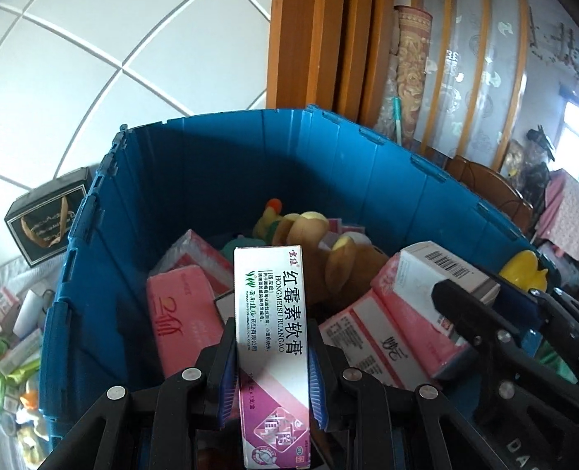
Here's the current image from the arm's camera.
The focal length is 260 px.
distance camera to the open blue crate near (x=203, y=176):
0.497 metres
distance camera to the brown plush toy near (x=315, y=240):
0.249 metres
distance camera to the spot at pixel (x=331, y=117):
0.448 metres
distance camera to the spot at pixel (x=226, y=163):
0.506 metres
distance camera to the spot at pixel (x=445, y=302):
0.102 metres
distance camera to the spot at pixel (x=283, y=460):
0.072 metres
